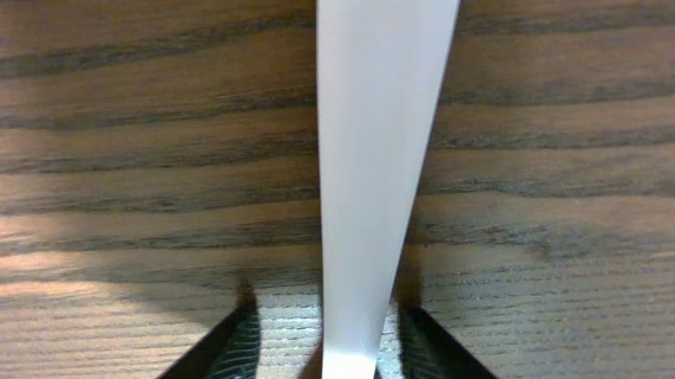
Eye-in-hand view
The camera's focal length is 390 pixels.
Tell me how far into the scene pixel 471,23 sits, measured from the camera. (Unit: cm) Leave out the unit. 7.0
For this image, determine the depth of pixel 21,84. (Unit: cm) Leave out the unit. 7.1
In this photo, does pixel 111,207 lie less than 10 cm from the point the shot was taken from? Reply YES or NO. YES.
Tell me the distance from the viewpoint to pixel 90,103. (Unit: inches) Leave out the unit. 2.9
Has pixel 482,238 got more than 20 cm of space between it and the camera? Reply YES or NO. NO.
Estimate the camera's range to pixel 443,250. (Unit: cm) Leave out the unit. 9.0
